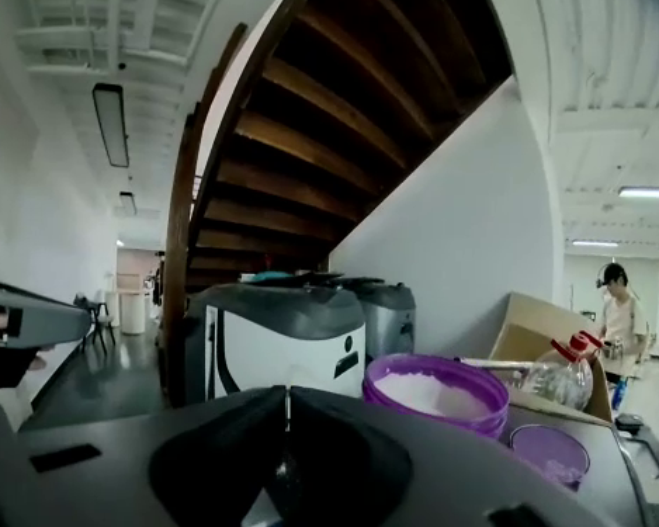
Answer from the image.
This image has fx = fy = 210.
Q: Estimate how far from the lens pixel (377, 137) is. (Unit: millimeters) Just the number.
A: 1208
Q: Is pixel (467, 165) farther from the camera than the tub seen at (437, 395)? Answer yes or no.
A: yes
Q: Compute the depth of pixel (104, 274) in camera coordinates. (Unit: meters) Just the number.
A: 2.447
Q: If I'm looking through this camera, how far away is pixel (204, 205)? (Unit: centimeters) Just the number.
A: 106.2
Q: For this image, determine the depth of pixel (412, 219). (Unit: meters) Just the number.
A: 1.516
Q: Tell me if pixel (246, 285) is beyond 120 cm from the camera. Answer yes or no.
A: no
